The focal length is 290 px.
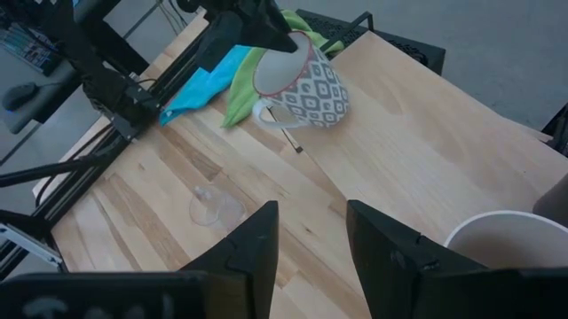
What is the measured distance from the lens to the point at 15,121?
2.865 feet

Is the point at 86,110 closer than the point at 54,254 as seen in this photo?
No

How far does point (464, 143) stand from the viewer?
32.9 cm

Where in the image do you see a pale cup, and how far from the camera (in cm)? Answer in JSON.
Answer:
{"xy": [511, 241], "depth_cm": 19.9}

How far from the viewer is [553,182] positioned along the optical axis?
0.937 feet

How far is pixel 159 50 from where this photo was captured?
2487 millimetres

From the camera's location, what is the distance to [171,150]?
69.3 centimetres

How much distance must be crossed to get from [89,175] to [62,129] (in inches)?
91.16

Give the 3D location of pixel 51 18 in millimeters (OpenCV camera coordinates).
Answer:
(-361, -222, 441)

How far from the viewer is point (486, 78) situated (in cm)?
137.7

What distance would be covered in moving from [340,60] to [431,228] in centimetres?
27.0

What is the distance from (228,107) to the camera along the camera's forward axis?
2.203 feet

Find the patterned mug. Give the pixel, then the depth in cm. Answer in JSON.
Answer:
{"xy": [304, 83], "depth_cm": 31.4}

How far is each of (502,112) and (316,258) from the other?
128.6 centimetres

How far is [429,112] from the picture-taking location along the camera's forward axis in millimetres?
358

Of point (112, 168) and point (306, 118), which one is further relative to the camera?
point (112, 168)

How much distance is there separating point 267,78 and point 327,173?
0.14 metres

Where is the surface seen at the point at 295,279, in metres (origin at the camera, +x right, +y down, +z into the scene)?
(0.018, 0.195, 0.477)

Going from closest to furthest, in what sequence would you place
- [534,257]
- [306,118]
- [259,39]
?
1. [534,257]
2. [259,39]
3. [306,118]
